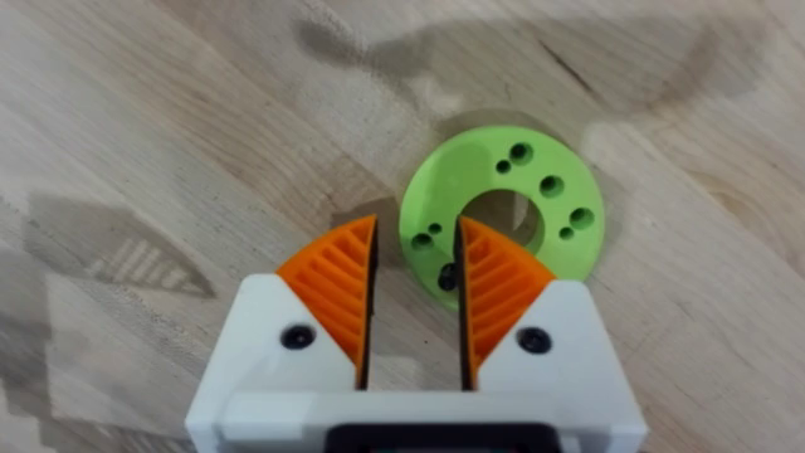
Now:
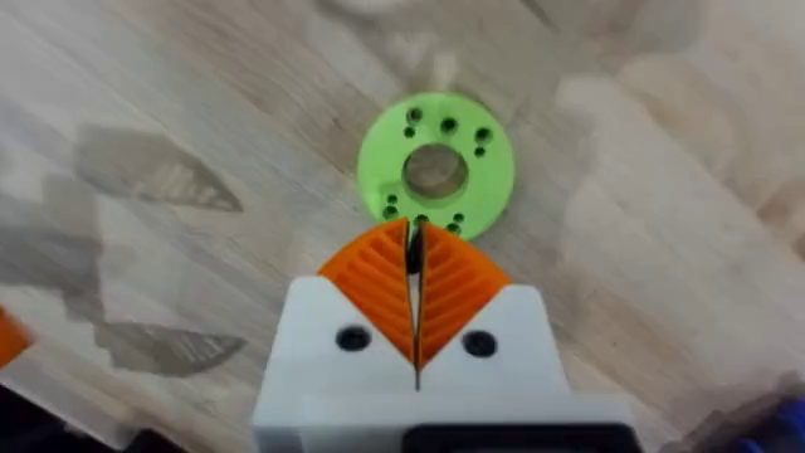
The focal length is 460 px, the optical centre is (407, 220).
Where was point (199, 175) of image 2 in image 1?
[166, 255]
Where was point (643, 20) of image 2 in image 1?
[702, 91]
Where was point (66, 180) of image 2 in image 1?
[13, 255]
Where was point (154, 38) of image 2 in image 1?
[120, 98]
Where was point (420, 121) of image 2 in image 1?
moved
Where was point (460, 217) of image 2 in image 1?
hidden
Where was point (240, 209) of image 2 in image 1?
[214, 295]
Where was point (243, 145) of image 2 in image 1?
[219, 222]
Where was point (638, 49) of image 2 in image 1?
[695, 124]
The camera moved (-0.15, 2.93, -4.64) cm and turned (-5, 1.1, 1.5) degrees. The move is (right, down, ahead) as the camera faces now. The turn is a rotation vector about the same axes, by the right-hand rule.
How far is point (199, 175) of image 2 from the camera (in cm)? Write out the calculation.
In image 1: (166, 255)
Lens distortion: small
With the camera's turn undone = (166, 255) rotated by (5, -1.1, -1.5) degrees = (156, 221)
Disparity in y = 221 − 175 = 46 px
Pixels from centre = 221 − 220 = 1 px
Depth = (focal length × move down − pixels from centre × move ahead) ÷ disparity = (460 × 2.93 − 1 × (-4.64)) ÷ 46 = (1347.8 − (-4.64)) ÷ 46 = 1352.44 ÷ 46 = 29.4 cm
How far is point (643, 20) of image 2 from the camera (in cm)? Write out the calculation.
In image 1: (702, 91)
Lens distortion: small
With the camera's turn undone = (702, 91) rotated by (5, -1.1, -1.5) degrees = (694, 41)
Disparity in x = 694 − 643 = 51 px
Pixels from centre = 694 − 407 = 287 px
Depth = (focal length × move right − pixels from centre × move ahead) ÷ disparity = (460 × (-0.15) − 287 × (-4.64)) ÷ 51 = (-69 − (-1331.68)) ÷ 51 = 1262.68 ÷ 51 = 24.8 cm
